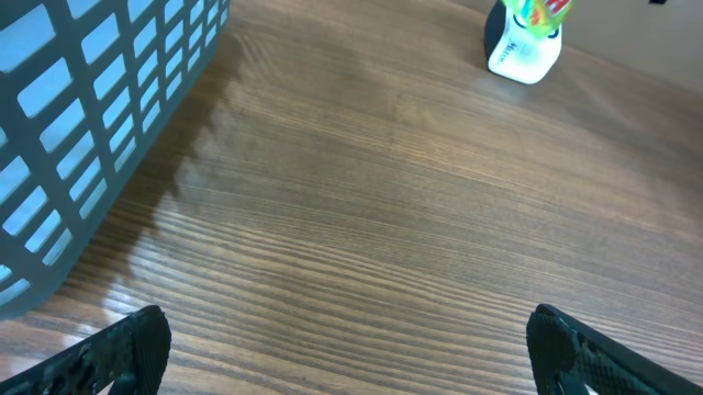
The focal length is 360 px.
Compared with the jaws, the grey-blue basket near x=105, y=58 is off to the left.
